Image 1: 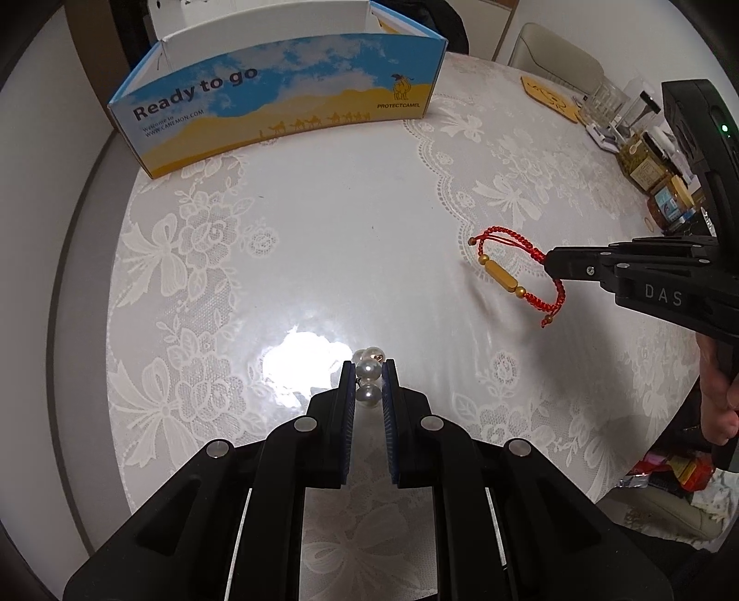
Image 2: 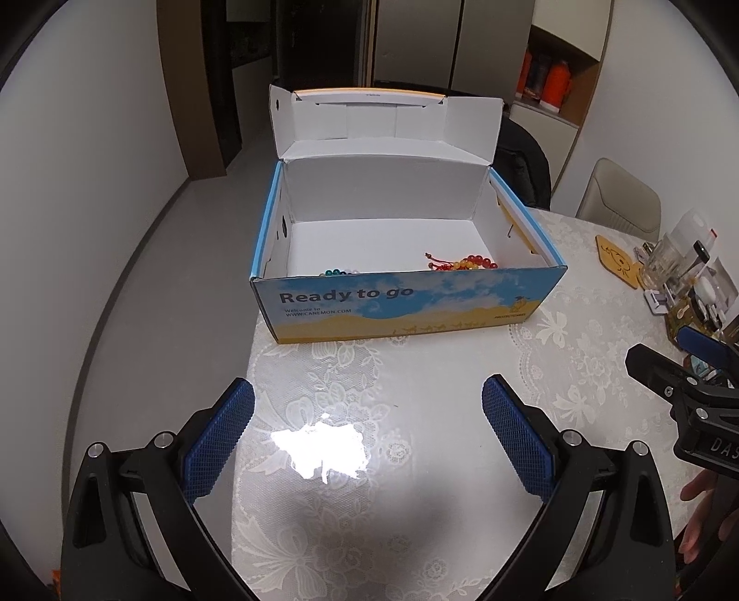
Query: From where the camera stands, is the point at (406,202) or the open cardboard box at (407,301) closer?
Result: the open cardboard box at (407,301)
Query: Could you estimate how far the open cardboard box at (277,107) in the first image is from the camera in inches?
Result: 8.9 in
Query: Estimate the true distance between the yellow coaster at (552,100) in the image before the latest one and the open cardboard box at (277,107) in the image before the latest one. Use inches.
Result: 22.9 in
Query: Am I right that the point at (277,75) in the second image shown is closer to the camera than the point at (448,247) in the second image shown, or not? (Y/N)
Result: N
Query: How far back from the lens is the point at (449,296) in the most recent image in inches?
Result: 11.2 in
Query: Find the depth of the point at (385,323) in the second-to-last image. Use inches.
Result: 8.2 in
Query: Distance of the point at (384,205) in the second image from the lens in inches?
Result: 17.6 in
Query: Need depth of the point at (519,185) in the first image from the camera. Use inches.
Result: 10.9 in
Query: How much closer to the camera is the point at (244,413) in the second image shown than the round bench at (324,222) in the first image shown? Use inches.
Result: 5.3 in
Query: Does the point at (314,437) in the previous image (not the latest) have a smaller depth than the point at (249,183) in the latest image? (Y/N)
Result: Y
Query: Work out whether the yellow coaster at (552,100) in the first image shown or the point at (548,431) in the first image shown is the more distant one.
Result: the yellow coaster at (552,100) in the first image shown
